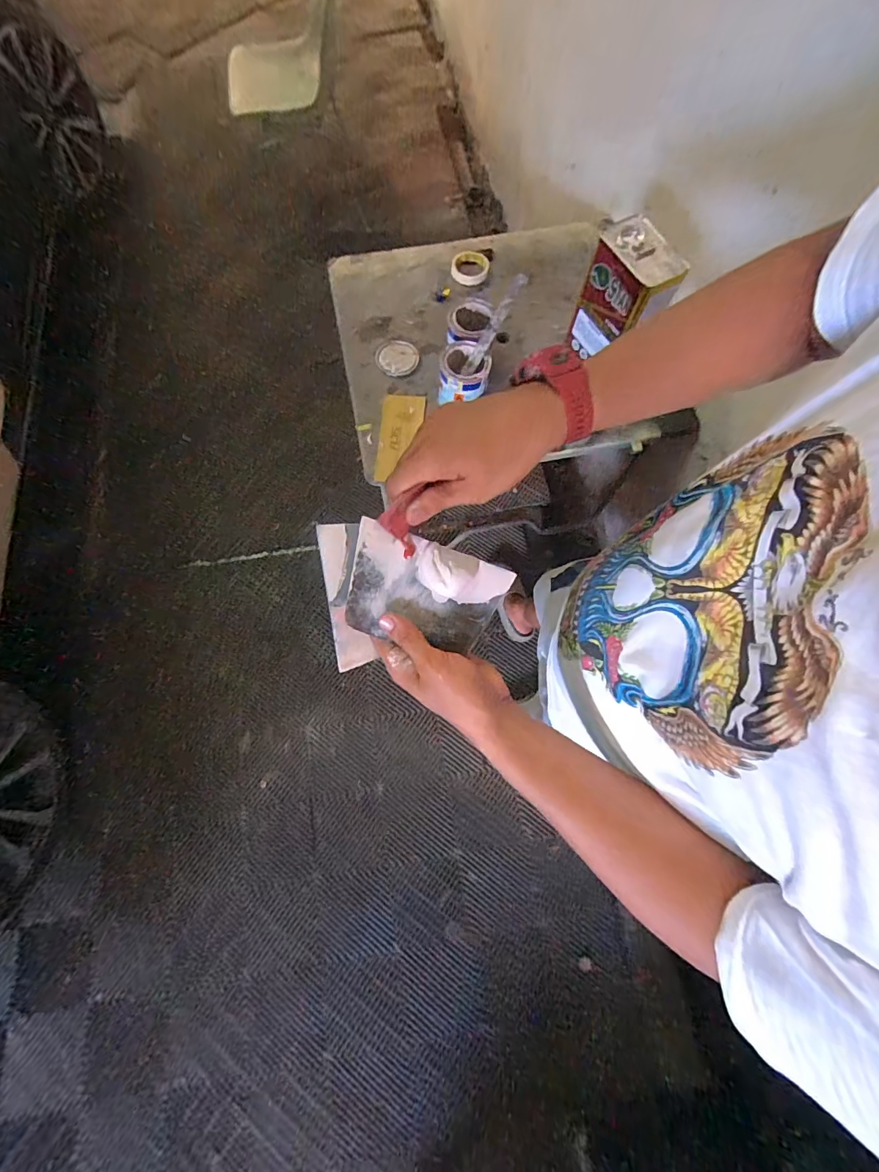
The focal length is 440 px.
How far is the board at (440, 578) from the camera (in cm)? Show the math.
Endpoints: (357, 537), (509, 592)
True span ≈ 14.3 cm
Span in the image = √((509 − 357)² + (592 − 537)²) = 162 px
Depth = focal length × true span / span in the image = 440 × 14.3 / 162 = 38.8 cm
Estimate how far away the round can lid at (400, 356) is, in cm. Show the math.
Endpoints: (374, 359), (420, 359)
True span ≈ 11.0 cm
Span in the image = 420 − 374 = 46 px
Depth = focal length × true span / span in the image = 440 × 11.0 / 46 = 105.2 cm
